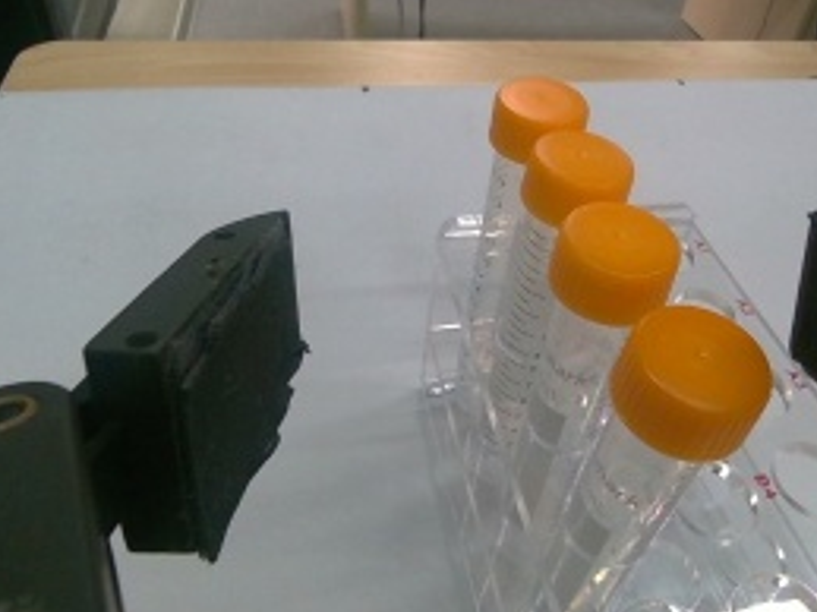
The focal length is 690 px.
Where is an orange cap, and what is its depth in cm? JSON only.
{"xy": [692, 380], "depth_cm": 9.3}
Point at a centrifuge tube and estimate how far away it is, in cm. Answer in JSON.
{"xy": [581, 168], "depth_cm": 12.9}
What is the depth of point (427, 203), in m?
0.31
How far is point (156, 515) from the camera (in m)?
0.07
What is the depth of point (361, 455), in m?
0.21
